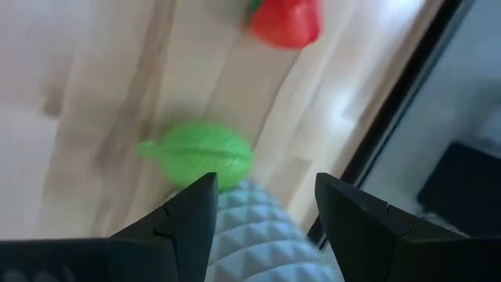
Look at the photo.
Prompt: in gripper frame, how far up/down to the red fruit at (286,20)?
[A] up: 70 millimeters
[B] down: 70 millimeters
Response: A

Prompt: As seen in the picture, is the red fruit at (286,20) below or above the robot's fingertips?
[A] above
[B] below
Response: A

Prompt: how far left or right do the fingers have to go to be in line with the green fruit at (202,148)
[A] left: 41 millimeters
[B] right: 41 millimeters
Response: A

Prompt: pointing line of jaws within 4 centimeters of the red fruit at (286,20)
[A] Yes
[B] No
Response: B

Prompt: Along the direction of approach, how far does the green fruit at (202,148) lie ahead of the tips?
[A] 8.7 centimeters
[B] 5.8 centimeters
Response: B

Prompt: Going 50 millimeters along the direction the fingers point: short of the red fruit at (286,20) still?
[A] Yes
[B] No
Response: A

